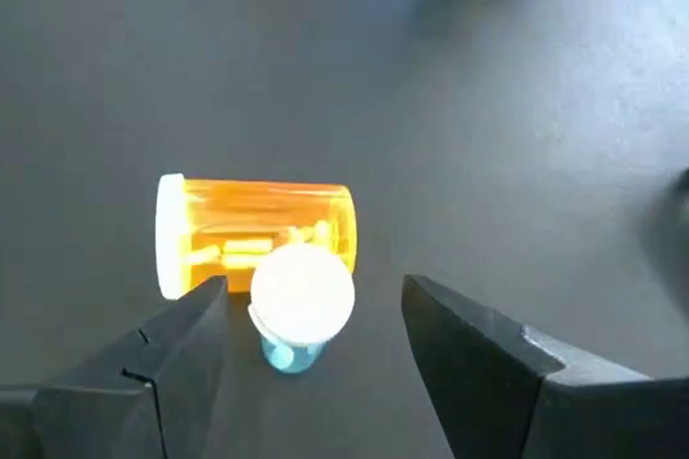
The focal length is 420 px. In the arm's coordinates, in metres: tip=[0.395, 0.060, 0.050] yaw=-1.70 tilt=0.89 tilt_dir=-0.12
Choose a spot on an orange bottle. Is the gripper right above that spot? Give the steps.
Orange bottle: at (257, 240)
Going straight down, the gripper lands at: (326, 297)
Error right in the picture ~ -0.022 m
Error up in the picture ~ 0.032 m
Picture right, in the arm's axes = (cos(yaw), sin(yaw)) = (cos(-1.70), sin(-1.70)) = (-0.129, -0.992)
Picture up, in the arm's axes = (-sin(yaw), cos(yaw)) = (0.992, -0.129)
Move = error right * picture right + error up * picture up = -0.022 * (-0.129, -0.992) + 0.032 * (0.992, -0.129) = (0.035, 0.018) m
New position = tip + move = (0.395, 0.060) + (0.035, 0.018) = (0.430, 0.078) m
Distance to move = sqrt(0.035**2 + 0.018**2) = 0.039 m
Lined up (within 0.02 m)? 0.039 >= 0.02, so no
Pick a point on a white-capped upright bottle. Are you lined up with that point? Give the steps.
White-capped upright bottle: at (300, 306)
Going straight down, the gripper lands at: (326, 297)
Error right in the picture ~ -0.007 m
Error up in the picture ~ -0.005 m
Picture right, in the arm's axes = (cos(yaw), sin(yaw)) = (cos(-1.70), sin(-1.70)) = (-0.129, -0.992)
Picture up, in the arm's axes = (-sin(yaw), cos(yaw)) = (0.992, -0.129)
Move = error right * picture right + error up * picture up = -0.007 * (-0.129, -0.992) + (-0.005) * (0.992, -0.129) = (-0.004, 0.008) m
New position = tip + move = (0.395, 0.060) + (-0.004, 0.008) = (0.391, 0.068) m
Distance to move = sqrt((-0.004)**2 + 0.008**2) = 0.009 m
Lined up (within 0.02 m)? 0.009 < 0.02, so yes
